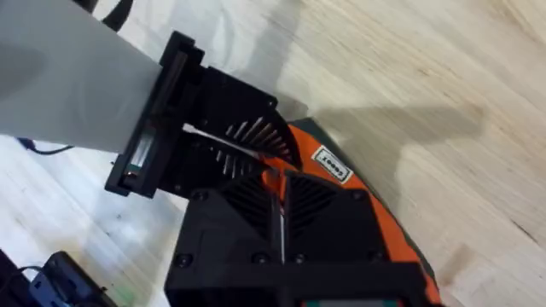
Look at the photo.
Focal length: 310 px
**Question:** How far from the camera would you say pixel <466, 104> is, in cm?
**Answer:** Around 29.7 cm.

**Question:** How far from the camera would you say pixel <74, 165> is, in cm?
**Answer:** Around 39.0 cm.

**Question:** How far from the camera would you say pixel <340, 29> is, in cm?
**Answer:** Around 31.9 cm.

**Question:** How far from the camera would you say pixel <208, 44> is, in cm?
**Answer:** Around 34.9 cm.

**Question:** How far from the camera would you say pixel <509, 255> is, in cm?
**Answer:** Around 29.3 cm.

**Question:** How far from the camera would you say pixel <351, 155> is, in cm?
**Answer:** Around 32.1 cm.

